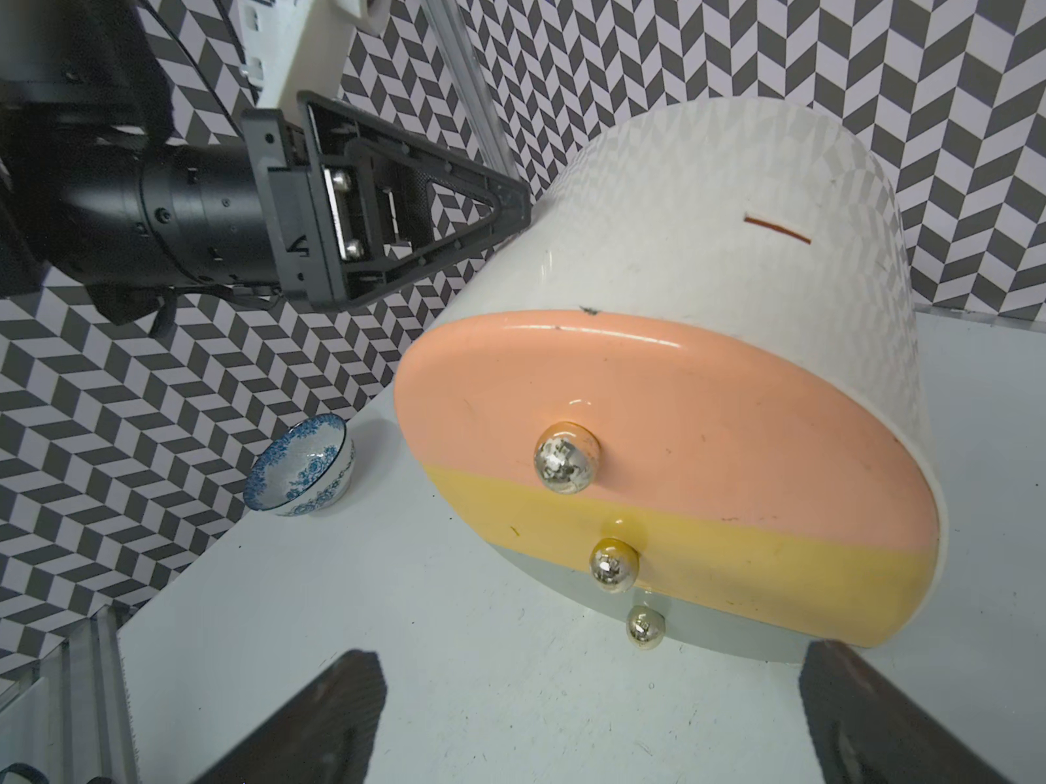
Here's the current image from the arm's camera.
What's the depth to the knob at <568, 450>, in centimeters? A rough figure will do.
13
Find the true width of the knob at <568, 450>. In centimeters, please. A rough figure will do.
2
